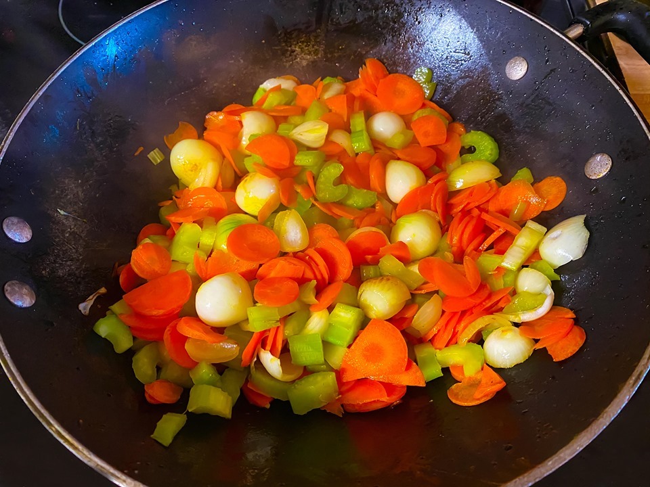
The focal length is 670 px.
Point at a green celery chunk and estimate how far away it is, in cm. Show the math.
Pixel: (400, 272)
Endpoints: (380, 259), (421, 285)
Size in the image = √((421 - 380)² + (285 - 259)²) = 49 px
Real size ≈ 2.4 cm
Depth = focal length · real size / size in the image = 670 · 2.4 / 49 = 32.8 cm
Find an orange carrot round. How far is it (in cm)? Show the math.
Pixel: (253, 243)
Endpoints: (227, 239), (279, 247)
Size in the image = √((279 - 227)² + (247 - 239)²) = 53 px
Real size ≈ 2.5 cm
Depth = focal length · real size / size in the image = 670 · 2.5 / 53 = 31.6 cm
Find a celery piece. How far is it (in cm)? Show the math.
Pixel: (462, 357)
Endpoints: (435, 354), (484, 360)
Size in the image = √((484 - 435)² + (360 - 354)²) = 49 px
Real size ≈ 2.3 cm
Depth = focal length · real size / size in the image = 670 · 2.3 / 49 = 31.4 cm
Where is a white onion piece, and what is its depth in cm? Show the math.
Pixel: (565, 241)
Endpoints: (546, 260), (586, 216)
Size in the image = √((586 - 546)² + (260 - 216)²) = 59 px
Real size ≈ 2.9 cm
Depth = focal length · real size / size in the image = 670 · 2.9 / 59 = 32.9 cm
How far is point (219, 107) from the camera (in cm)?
39.9
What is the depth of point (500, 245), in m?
0.347
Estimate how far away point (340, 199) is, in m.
0.354
